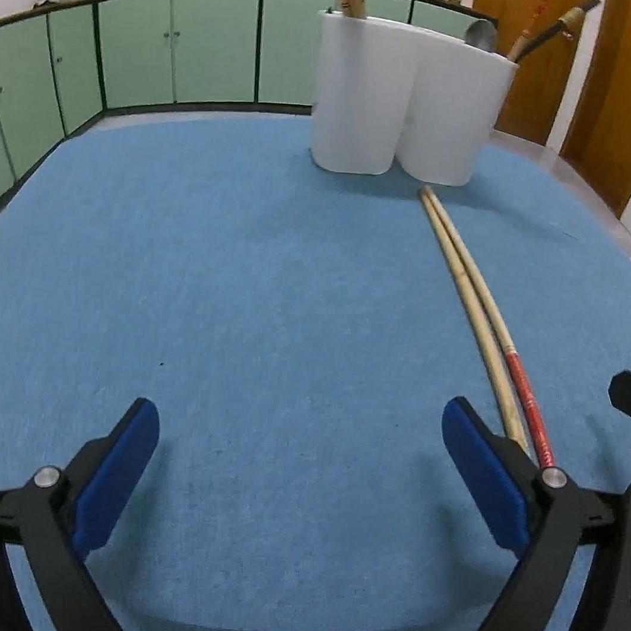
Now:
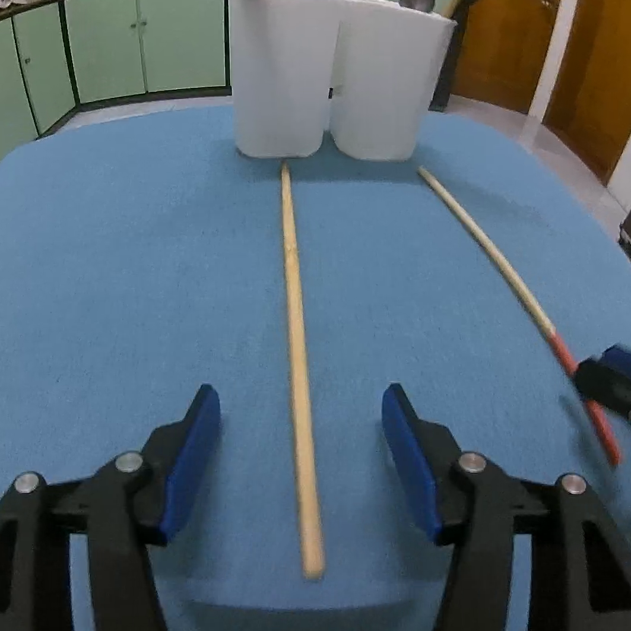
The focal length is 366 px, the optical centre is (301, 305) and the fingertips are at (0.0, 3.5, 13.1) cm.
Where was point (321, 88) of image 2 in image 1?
[398, 114]
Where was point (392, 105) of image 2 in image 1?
[455, 135]
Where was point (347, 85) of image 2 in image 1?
[418, 113]
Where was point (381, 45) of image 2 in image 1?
[453, 80]
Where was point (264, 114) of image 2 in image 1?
[345, 133]
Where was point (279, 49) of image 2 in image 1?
[368, 73]
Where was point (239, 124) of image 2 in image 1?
[320, 140]
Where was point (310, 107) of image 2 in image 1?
[386, 130]
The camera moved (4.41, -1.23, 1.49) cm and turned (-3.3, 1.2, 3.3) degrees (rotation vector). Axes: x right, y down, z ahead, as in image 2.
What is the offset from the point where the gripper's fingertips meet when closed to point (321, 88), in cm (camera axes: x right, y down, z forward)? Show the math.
In image 1: (398, 114)
Lens distortion: too large to triangulate
Estimated depth ~ 21.7 cm
Right of the camera ~ 1.4 cm
Down from the camera ~ -14.7 cm
From the fingertips = (right, down, depth) - fingertips = (1.4, -14.7, 21.7) - (0.0, 3.5, 13.1) = (1.4, -18.2, 8.6) cm
If I closed now, would that point be between the fingertips? no
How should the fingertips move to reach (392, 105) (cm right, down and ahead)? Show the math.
In image 1: (455, 135)
Lens distortion: too large to triangulate
Estimated depth ~ 22.7 cm
Right of the camera ~ 6.5 cm
Down from the camera ~ -14.2 cm
From the fingertips = (right, down, depth) - fingertips = (6.5, -14.2, 22.7) - (0.0, 3.5, 13.1) = (6.5, -17.7, 9.6) cm
If I closed now, would that point be between the fingertips? no
